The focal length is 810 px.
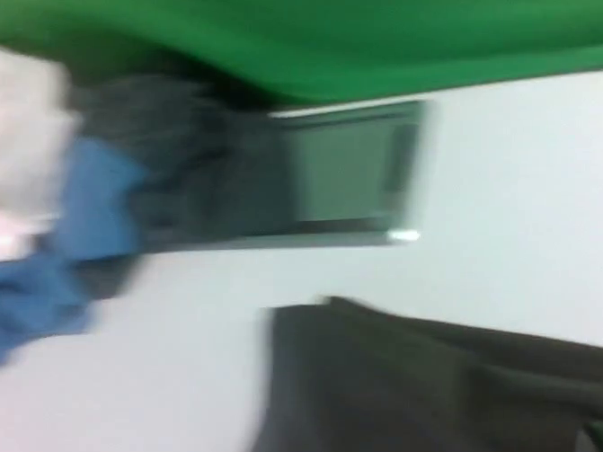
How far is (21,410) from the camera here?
627 millimetres

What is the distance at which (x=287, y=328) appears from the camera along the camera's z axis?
530mm

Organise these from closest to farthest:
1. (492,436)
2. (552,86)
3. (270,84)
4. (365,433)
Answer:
(492,436)
(365,433)
(552,86)
(270,84)

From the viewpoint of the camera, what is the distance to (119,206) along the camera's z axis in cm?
61.0

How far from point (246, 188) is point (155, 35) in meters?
0.129

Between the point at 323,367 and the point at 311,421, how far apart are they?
3.5 cm

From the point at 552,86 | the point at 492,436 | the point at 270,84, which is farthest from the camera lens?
the point at 270,84

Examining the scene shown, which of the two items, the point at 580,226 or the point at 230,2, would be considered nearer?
the point at 580,226

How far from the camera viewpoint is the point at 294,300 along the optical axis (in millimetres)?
542

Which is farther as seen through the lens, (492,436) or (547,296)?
(547,296)

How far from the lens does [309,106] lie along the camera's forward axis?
0.632m

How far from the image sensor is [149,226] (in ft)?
2.080

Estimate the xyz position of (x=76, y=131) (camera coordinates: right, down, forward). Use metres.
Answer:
(-0.170, -0.071, 0.640)

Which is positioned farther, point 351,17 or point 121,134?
point 121,134

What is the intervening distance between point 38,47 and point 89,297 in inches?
8.13

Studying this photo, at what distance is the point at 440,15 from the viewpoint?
526 mm

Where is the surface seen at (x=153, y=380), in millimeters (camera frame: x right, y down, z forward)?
(-103, 108, 572)

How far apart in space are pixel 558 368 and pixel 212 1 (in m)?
0.354

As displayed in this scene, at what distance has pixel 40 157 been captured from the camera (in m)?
0.628

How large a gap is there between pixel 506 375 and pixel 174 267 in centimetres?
30.6

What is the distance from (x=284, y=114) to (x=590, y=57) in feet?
0.774

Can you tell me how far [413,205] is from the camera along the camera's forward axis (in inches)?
20.91

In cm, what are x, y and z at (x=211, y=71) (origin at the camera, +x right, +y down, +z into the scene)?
(-6.8, -11.7, 63.5)
